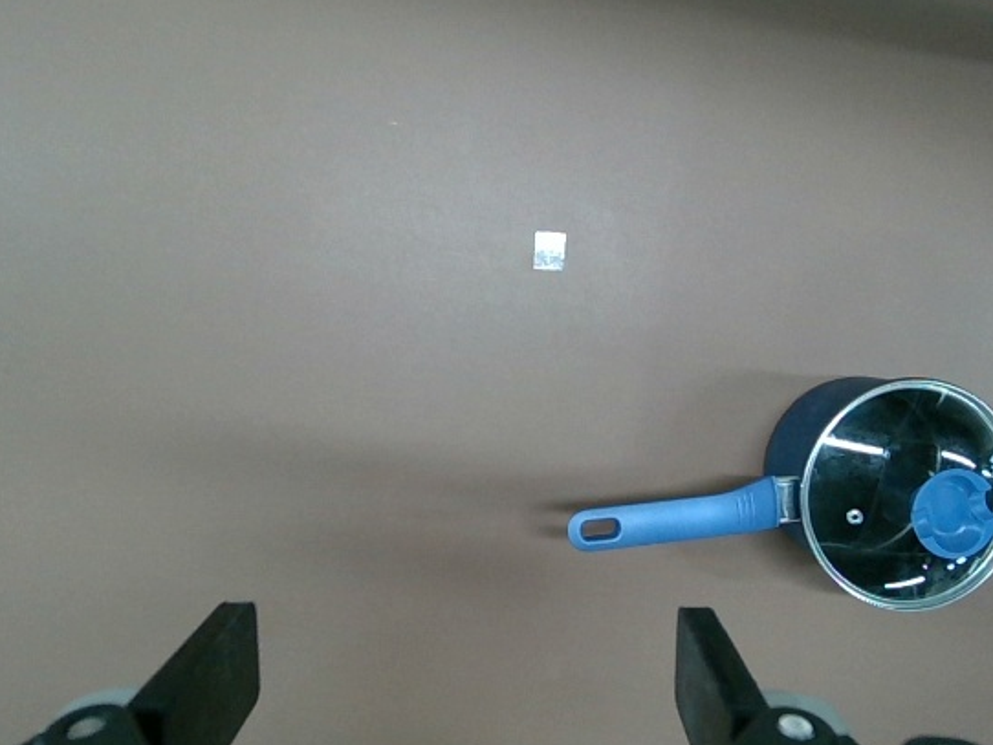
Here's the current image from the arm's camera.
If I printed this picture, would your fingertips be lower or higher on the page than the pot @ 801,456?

lower

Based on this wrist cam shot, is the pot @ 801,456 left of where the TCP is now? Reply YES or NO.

NO

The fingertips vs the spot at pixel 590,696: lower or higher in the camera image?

higher

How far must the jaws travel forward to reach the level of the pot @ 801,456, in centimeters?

35.4

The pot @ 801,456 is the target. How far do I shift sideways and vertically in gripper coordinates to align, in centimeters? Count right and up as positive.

[22.0, -4.6]

